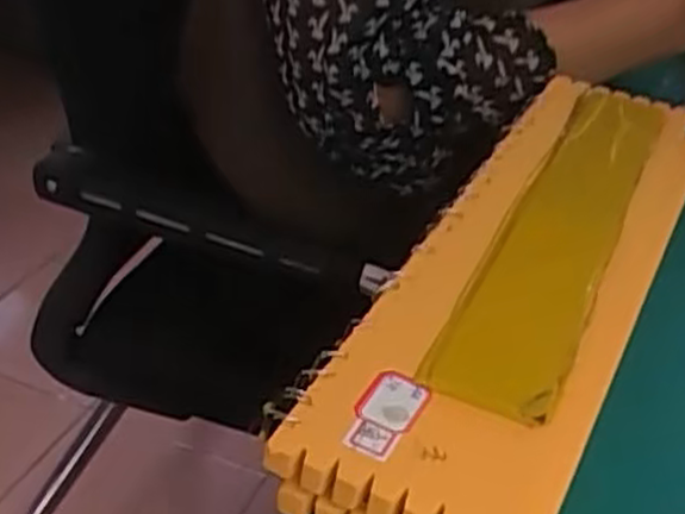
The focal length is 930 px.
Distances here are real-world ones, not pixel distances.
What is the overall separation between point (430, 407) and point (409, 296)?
0.06 m

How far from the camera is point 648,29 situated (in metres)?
0.59

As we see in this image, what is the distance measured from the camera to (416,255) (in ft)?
1.25

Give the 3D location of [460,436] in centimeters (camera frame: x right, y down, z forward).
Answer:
(3.8, 5.8, 30.0)

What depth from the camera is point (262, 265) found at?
699 millimetres

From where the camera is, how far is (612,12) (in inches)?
22.32

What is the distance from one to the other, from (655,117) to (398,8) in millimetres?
159

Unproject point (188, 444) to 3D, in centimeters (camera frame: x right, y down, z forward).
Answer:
(-22.2, 27.1, 132.4)

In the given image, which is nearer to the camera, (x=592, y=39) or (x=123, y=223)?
(x=592, y=39)

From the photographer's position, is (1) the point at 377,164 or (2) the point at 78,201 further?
(2) the point at 78,201

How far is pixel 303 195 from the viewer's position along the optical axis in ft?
2.33

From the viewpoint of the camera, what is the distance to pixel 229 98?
3.021 feet

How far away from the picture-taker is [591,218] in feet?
1.36

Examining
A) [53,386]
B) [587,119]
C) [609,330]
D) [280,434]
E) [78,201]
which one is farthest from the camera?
[53,386]

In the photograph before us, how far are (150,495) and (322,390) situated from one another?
1101mm

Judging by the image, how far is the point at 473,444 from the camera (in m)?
0.30

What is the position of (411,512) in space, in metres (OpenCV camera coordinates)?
(0.021, 0.077, 0.277)

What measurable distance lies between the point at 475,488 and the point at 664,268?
0.20 m

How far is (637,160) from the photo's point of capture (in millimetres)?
464

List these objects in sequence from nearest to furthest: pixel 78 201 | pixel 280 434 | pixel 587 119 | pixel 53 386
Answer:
pixel 280 434, pixel 587 119, pixel 78 201, pixel 53 386

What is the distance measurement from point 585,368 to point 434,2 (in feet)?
1.09

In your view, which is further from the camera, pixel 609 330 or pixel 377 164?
pixel 377 164

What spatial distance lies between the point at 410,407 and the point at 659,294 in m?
0.17
